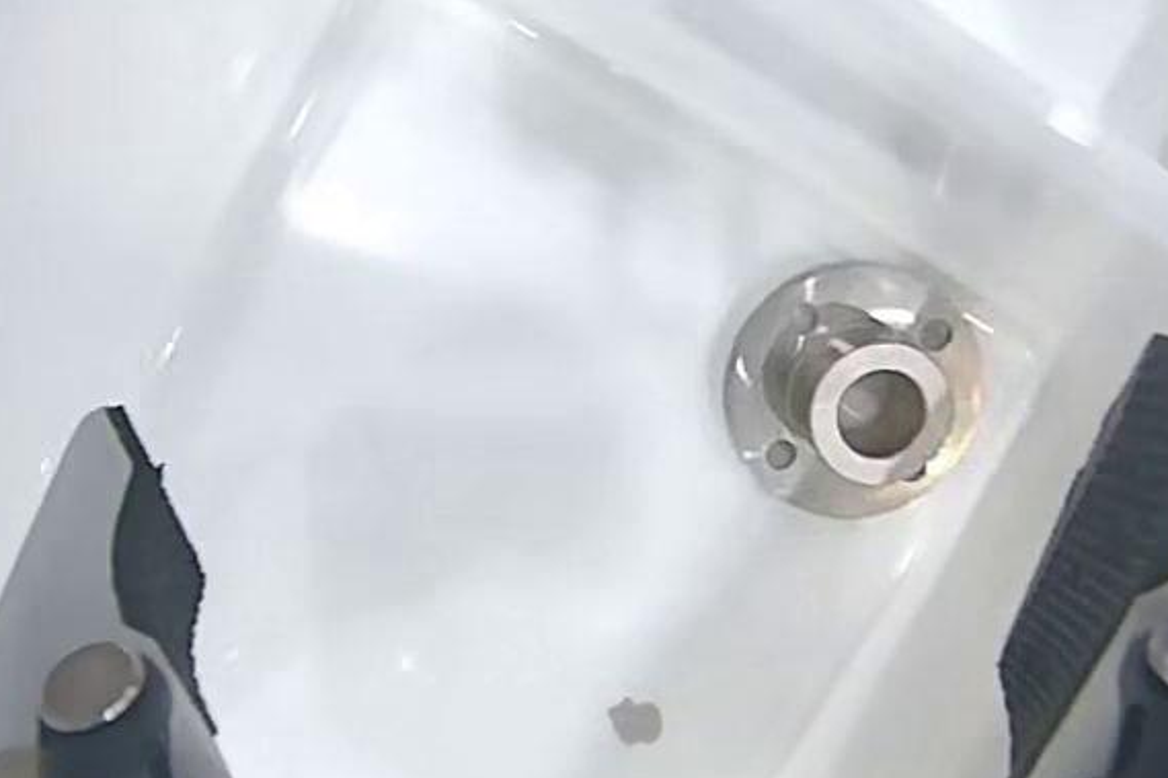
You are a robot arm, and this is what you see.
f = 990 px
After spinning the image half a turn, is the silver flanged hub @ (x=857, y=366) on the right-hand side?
No
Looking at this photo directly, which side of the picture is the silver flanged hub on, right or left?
Right
